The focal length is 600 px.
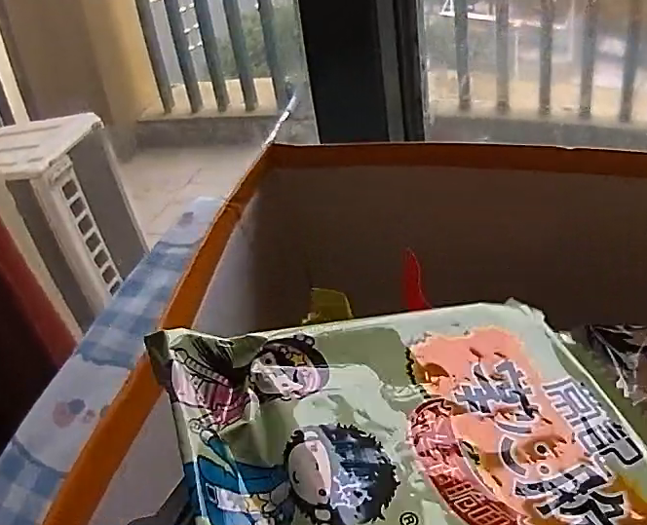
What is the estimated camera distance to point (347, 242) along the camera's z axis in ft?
0.883

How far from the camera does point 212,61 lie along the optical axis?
2.229 meters

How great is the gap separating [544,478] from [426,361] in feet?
0.102

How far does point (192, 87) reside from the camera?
2322 millimetres

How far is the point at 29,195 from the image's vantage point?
4.123 feet

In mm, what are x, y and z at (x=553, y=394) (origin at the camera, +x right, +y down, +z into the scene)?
(43, 25, 105)

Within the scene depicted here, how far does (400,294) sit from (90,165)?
4.238 feet

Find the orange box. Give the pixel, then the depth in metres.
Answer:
(561, 161), 0.214 metres

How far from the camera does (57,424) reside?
29.7 centimetres

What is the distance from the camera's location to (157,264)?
0.387m

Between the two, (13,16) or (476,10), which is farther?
(13,16)

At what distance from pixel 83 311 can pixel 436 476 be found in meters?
1.482

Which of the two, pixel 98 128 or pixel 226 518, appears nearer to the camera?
pixel 226 518

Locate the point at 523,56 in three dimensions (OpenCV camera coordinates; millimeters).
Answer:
(172, -189, 497)

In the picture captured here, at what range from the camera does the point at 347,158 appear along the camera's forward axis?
0.798 feet

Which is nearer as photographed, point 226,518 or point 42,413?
point 226,518

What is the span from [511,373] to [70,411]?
0.268 meters

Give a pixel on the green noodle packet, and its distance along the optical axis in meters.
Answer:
[425,502], 0.092 meters

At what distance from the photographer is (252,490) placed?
9.7 centimetres
